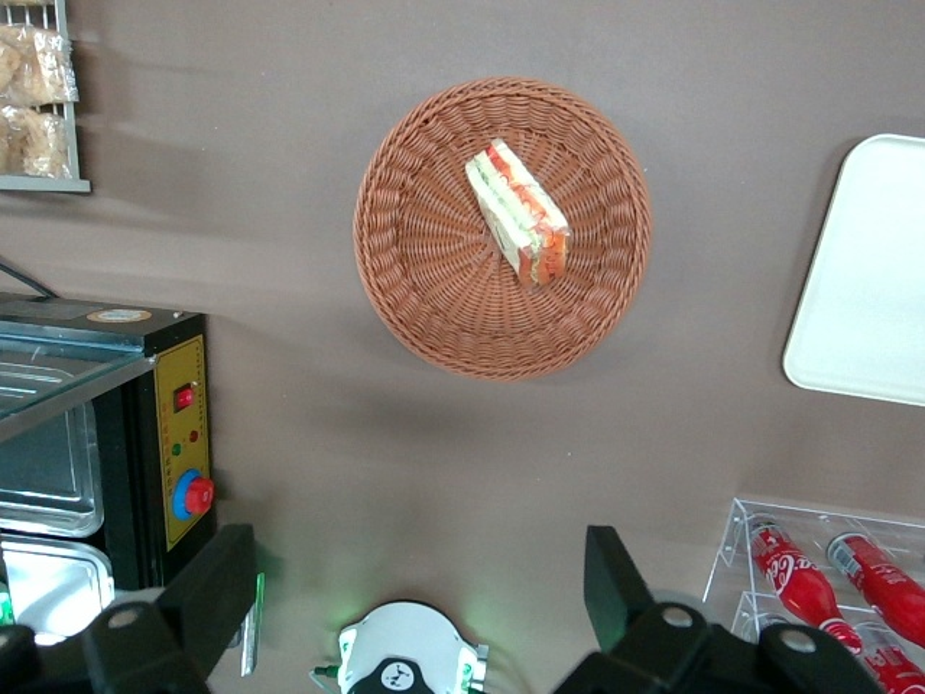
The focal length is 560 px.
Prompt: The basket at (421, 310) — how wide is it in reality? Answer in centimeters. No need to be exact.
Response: 29 cm

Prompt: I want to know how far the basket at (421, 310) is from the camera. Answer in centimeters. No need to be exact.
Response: 61 cm

